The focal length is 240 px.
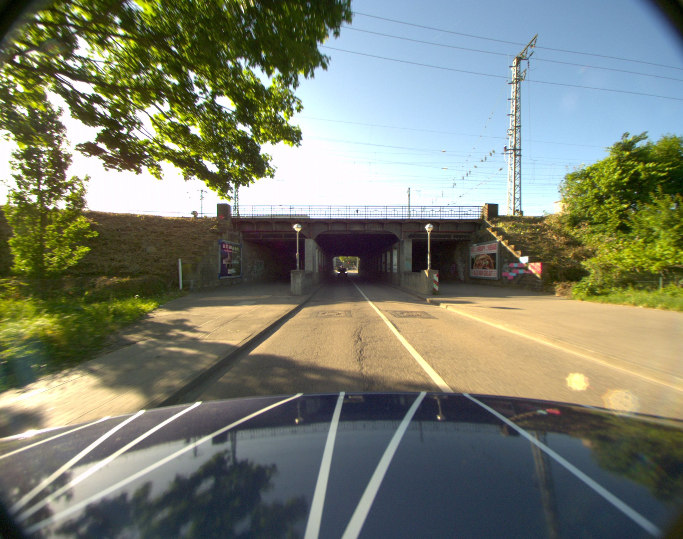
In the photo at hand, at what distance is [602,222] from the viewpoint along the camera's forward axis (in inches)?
599

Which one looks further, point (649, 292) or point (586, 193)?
point (586, 193)

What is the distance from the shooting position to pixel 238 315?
26.6 ft

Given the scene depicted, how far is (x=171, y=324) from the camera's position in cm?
684

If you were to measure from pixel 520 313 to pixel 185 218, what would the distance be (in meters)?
22.4

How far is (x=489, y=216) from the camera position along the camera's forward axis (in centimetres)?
1960

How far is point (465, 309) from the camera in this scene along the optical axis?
941 centimetres

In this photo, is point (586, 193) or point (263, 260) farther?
point (263, 260)

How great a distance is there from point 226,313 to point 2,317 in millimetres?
4734

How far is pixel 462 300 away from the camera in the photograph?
38.9 ft

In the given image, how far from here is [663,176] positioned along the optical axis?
14846 mm

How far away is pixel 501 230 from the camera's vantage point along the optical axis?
17974 millimetres

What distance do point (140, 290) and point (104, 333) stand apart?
6.29 m

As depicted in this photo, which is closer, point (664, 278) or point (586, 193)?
point (664, 278)

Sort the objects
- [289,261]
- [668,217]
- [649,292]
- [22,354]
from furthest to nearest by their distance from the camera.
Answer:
[289,261]
[649,292]
[668,217]
[22,354]

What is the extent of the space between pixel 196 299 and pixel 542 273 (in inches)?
738

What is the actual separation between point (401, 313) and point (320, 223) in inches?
537

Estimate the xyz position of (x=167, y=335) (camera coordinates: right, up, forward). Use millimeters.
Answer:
(-4223, -1522, 5788)

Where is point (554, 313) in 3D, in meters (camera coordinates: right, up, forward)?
(7.19, -1.39, 8.14)

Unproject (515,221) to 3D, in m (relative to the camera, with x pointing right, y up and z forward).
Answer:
(13.51, 3.93, 18.75)

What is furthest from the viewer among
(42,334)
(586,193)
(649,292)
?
(586,193)

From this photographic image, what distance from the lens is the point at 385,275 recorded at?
2737 centimetres

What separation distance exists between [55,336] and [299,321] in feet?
16.9
